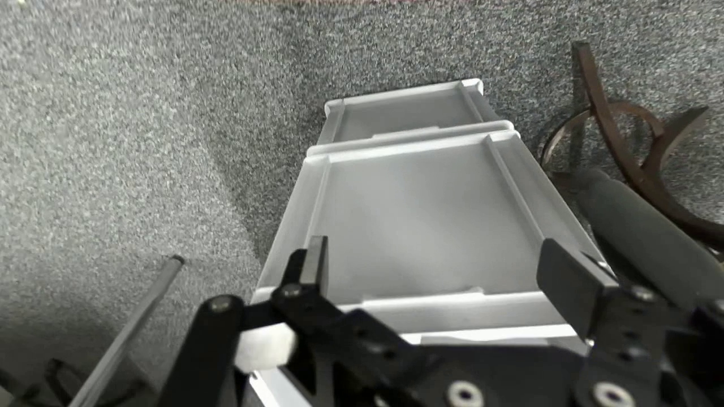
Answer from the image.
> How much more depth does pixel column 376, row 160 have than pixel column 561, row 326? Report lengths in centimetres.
34.5 cm
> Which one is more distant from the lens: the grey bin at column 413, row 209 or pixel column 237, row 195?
pixel column 237, row 195
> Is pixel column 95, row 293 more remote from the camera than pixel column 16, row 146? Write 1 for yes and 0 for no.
1
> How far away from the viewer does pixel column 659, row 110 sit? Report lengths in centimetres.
96.5 cm
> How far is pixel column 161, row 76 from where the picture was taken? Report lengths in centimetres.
99.0 cm
